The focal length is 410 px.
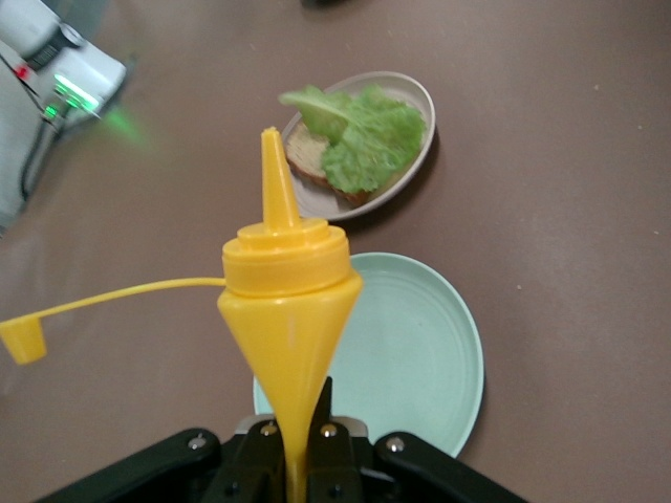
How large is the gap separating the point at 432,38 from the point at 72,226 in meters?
0.657

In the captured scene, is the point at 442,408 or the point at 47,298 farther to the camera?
the point at 47,298

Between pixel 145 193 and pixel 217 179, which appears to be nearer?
pixel 217 179

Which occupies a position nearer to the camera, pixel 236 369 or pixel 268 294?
pixel 268 294

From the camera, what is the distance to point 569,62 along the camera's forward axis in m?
0.388

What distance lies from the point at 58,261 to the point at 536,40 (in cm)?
76.2

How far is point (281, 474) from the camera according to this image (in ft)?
0.361

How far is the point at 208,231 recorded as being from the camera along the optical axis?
528 millimetres

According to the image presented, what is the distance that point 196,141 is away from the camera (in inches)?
25.28

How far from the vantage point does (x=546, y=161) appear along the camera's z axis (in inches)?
13.90

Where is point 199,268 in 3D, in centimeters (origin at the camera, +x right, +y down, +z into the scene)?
(-17.1, 1.9, 50.2)

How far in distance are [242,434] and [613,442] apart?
24.6cm

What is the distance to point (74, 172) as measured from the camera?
0.812 metres

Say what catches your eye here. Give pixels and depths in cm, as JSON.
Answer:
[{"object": "lettuce", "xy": [367, 141], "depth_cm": 40.7}, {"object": "bottle", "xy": [288, 304], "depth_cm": 11.0}]

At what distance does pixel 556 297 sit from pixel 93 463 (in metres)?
0.493

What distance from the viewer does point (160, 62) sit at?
2.830 feet

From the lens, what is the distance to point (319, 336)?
0.112 metres

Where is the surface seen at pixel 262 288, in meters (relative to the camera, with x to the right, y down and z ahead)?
(-0.021, 0.010, 0.112)
